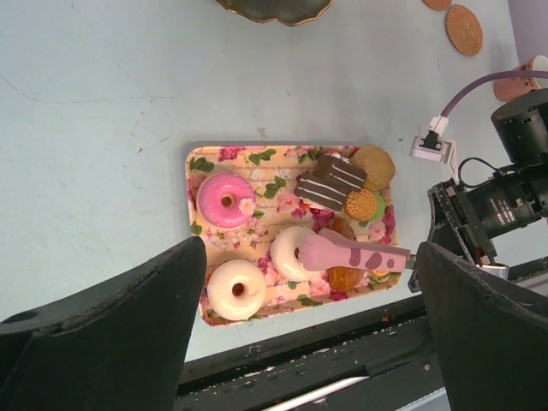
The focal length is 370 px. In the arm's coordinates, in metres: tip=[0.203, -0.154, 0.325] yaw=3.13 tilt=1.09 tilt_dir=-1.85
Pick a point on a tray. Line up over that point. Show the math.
Tray: at (270, 164)
Where the gripper would land: (187, 256)
Gap right in the image ~ 0.098 m
Gap up in the image ~ 0.120 m
Image right, in the arm's axes = (cos(yaw), sin(yaw)) = (cos(3.13), sin(3.13)) = (-1.000, 0.012)
Image up, in the arm's axes = (-sin(yaw), cos(yaw)) = (-0.012, -1.000)
Move = gap right * image right + gap up * image up = 0.098 * (-1.000, 0.012) + 0.120 * (-0.012, -1.000) = (-0.099, -0.119) m
Goal = tip + move = (0.203, -0.154) + (-0.099, -0.119) = (0.104, -0.273) m
Distance to move = sqrt((-0.099)**2 + (-0.119)**2) = 0.155 m
Lined up before moving (within 0.02 m)? 0.155 >= 0.02, so no
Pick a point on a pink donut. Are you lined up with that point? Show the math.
Pink donut: at (227, 197)
Where the gripper would land: (187, 256)
Gap right in the image ~ 0.040 m
Gap up in the image ~ 0.069 m
Image right, in the arm's axes = (cos(yaw), sin(yaw)) = (cos(3.13), sin(3.13)) = (-1.000, 0.012)
Image up, in the arm's axes = (-sin(yaw), cos(yaw)) = (-0.012, -1.000)
Move = gap right * image right + gap up * image up = 0.040 * (-1.000, 0.012) + 0.069 * (-0.012, -1.000) = (-0.041, -0.069) m
Goal = tip + move = (0.203, -0.154) + (-0.041, -0.069) = (0.162, -0.223) m
Distance to move = sqrt((-0.041)**2 + (-0.069)**2) = 0.080 m
Lined up (within 0.02 m)? 0.080 >= 0.02, so no
